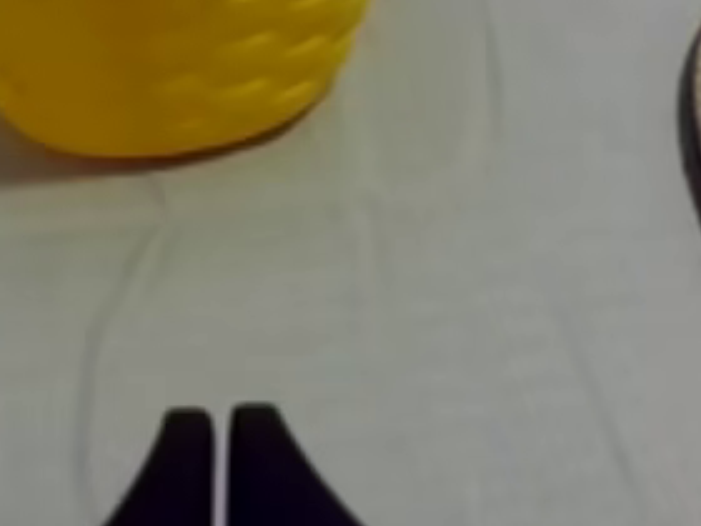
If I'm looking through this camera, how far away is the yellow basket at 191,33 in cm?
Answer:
30.9
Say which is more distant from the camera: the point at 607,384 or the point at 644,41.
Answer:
point at 644,41
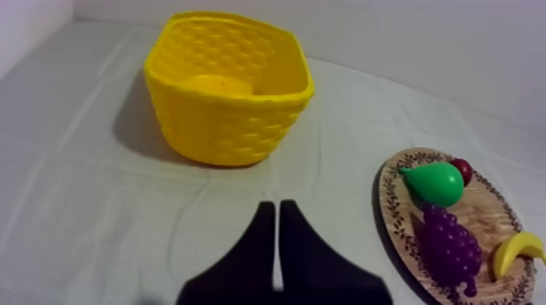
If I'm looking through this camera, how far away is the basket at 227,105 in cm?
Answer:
30.0
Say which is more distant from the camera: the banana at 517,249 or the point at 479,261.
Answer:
banana at 517,249
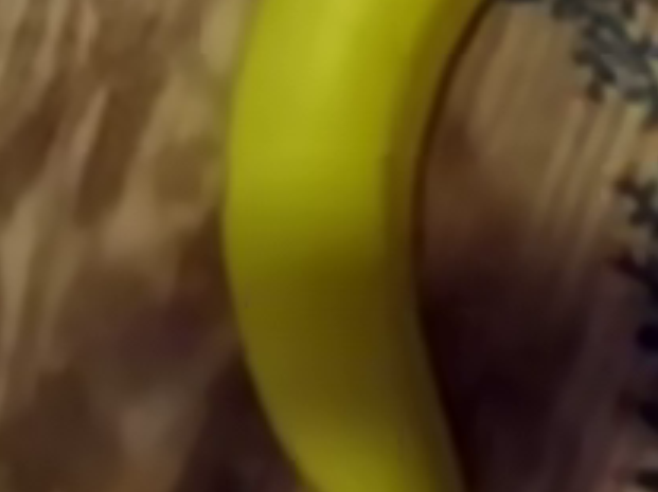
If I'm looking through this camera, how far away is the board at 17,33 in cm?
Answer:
25.5
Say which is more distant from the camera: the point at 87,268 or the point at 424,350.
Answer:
point at 87,268
